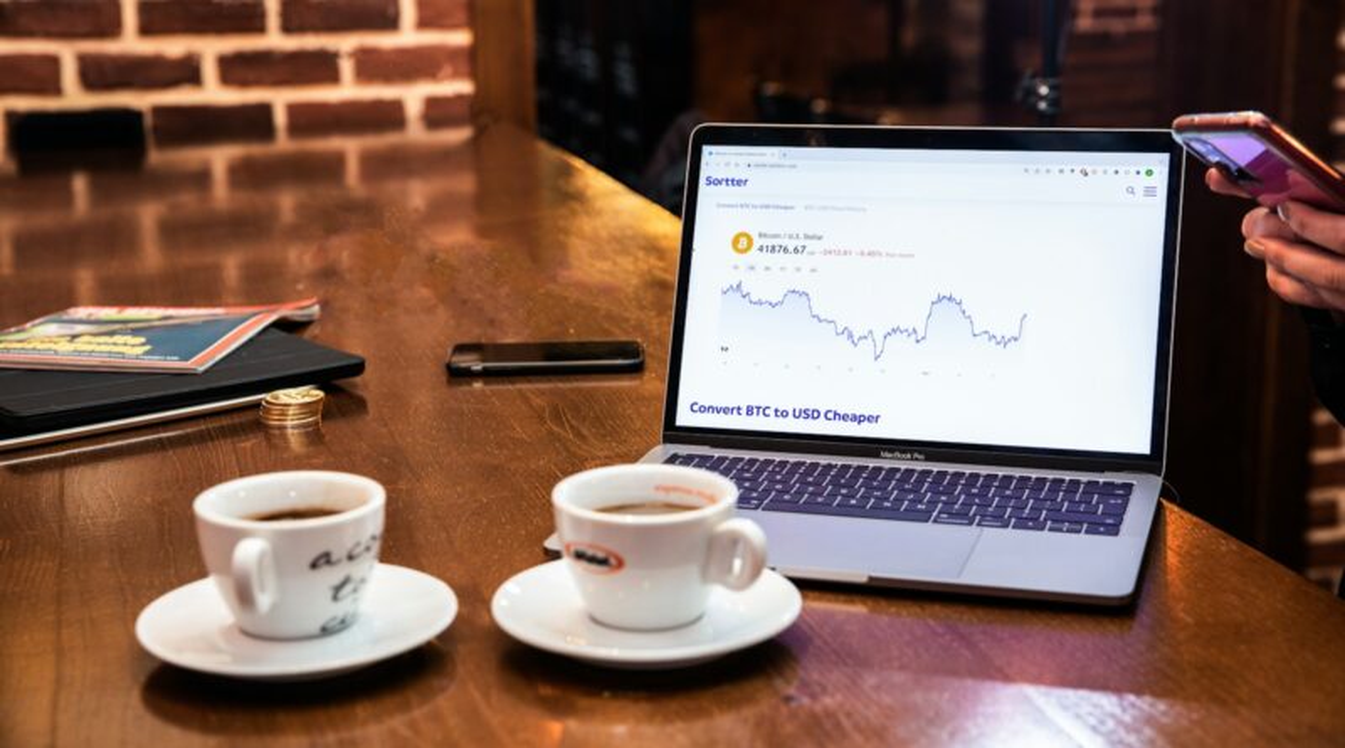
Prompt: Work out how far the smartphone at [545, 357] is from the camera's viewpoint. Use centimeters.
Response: Maybe 182.7cm.

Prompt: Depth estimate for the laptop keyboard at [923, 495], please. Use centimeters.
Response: Around 147.7cm.

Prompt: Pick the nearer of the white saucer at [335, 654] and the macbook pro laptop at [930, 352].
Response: The white saucer sits closer.

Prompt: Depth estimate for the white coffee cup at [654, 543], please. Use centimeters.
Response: Depth: 124.6cm.

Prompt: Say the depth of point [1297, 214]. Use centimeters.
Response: About 159.1cm.

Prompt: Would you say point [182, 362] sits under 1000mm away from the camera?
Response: No.

